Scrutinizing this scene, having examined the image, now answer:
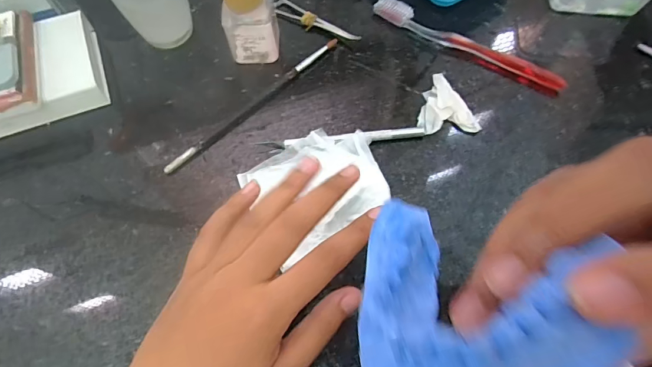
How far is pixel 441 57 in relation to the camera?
1.184 feet

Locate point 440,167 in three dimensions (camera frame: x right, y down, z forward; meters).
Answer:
(0.093, -0.013, 0.315)

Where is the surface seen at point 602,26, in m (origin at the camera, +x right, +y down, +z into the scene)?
(0.273, -0.155, 0.377)

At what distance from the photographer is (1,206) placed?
1.026ft

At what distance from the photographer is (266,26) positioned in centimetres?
33.3

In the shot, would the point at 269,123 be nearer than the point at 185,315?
No

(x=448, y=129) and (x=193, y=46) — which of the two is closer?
(x=448, y=129)

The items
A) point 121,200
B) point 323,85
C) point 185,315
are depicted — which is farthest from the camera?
point 323,85

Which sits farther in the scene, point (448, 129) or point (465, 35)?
point (465, 35)

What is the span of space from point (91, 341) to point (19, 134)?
193mm

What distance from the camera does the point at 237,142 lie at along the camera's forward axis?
0.332 m

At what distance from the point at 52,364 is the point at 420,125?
31.6cm

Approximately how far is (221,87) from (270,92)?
0.047 metres

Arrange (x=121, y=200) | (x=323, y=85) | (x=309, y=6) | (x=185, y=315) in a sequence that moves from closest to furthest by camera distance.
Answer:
(x=185, y=315) < (x=121, y=200) < (x=323, y=85) < (x=309, y=6)

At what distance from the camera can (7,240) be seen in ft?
0.986

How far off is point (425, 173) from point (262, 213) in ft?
0.511

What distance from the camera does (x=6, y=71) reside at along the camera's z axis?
0.993 feet

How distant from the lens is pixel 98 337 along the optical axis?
10.64 inches

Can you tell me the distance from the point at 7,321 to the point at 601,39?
1.786 feet

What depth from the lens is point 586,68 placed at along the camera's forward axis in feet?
1.143

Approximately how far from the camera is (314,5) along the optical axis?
0.392 metres

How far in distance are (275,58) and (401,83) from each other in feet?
0.390

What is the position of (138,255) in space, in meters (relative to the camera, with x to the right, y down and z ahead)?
(-0.137, 0.052, 0.293)
